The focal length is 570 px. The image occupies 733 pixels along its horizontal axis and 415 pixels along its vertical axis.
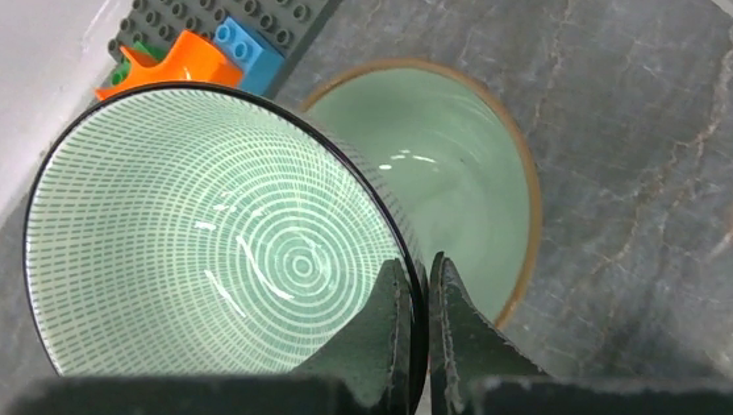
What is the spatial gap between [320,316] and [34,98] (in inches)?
13.58

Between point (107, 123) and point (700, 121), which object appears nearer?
point (107, 123)

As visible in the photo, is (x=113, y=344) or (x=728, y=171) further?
(x=728, y=171)

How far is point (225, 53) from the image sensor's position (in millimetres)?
305

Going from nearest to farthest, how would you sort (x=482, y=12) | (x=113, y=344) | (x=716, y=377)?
(x=113, y=344) → (x=716, y=377) → (x=482, y=12)

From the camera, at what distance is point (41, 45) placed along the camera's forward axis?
1.296 ft

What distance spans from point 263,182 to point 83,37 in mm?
307

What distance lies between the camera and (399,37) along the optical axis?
290 millimetres

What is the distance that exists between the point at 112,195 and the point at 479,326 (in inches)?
4.52

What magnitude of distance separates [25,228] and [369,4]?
203 mm

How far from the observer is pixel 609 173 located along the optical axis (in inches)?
9.13

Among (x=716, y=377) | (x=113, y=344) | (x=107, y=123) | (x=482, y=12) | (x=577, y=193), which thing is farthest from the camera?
(x=482, y=12)

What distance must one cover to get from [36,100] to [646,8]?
1.314 ft

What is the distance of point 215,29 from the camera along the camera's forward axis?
0.342 m

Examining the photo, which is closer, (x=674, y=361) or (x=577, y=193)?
(x=674, y=361)

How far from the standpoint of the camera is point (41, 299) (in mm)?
162

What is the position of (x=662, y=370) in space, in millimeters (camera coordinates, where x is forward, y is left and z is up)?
(216, -119, -66)

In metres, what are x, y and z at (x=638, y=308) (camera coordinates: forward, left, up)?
(0.222, -0.112, -0.042)

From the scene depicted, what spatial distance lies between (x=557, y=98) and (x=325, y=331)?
14.7cm

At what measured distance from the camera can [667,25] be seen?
0.734 feet

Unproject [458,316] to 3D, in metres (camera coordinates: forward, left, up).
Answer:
(0.100, -0.017, -0.019)

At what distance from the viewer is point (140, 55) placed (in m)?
0.322

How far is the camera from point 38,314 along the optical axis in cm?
16.1
